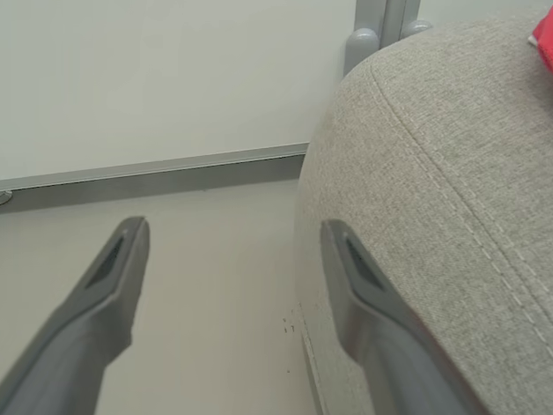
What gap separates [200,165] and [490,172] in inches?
19.27

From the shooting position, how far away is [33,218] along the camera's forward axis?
64.0 cm

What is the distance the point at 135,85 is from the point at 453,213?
457mm

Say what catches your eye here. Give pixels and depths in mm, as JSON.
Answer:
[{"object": "seat", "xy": [492, 232], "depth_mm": 166}]

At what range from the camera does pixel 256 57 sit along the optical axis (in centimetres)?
53.4

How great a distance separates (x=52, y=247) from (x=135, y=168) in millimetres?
167

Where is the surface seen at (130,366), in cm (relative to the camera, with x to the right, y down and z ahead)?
(-16.1, 17.6, 46.4)

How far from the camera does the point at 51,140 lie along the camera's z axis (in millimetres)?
559

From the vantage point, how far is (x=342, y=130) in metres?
0.267

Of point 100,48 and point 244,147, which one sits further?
point 244,147

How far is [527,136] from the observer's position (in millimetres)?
184

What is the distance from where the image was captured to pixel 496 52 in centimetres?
23.1

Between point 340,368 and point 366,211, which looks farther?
point 340,368

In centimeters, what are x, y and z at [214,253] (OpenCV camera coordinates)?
(-8.5, 6.2, 58.2)

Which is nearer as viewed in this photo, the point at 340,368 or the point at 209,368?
the point at 340,368

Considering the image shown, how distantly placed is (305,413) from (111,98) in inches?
16.98

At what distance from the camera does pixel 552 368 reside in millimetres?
135

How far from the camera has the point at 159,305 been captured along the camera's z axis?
522mm
